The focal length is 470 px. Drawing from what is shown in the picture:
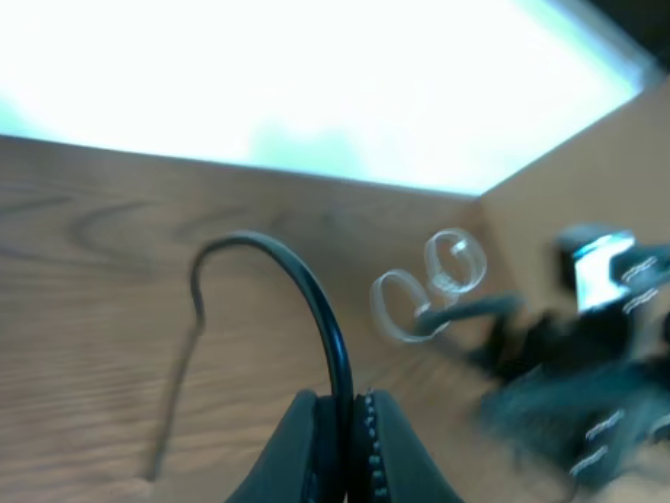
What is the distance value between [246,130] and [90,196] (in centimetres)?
19.2

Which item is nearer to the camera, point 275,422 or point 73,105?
point 73,105

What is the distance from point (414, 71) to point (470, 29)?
0.077m

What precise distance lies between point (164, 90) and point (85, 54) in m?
0.081

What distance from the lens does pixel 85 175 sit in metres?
0.502

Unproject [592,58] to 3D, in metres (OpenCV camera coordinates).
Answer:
(0.365, -0.273, 0.655)

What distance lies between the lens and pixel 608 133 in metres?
0.825

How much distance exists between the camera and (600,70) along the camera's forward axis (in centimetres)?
69.2

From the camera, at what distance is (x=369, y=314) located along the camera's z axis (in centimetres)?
67.2

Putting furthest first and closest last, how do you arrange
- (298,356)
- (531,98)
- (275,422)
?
(531,98) → (298,356) → (275,422)

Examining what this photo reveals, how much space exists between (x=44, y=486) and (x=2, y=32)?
35.7 cm

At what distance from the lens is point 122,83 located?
454mm

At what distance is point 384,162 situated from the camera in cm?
76.1

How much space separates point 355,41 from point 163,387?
399 millimetres

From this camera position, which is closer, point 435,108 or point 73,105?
point 73,105

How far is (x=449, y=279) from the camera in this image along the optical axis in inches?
32.70

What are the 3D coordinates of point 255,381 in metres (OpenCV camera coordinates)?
(-0.088, 0.143, 0.520)

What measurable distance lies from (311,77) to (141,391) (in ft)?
1.211

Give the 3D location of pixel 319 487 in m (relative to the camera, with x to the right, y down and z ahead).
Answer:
(-0.002, 0.035, 0.069)

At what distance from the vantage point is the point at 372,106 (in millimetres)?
609

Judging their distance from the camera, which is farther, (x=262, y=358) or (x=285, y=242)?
(x=285, y=242)

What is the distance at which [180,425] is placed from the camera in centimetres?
45.4

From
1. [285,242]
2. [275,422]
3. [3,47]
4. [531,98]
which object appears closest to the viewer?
[3,47]
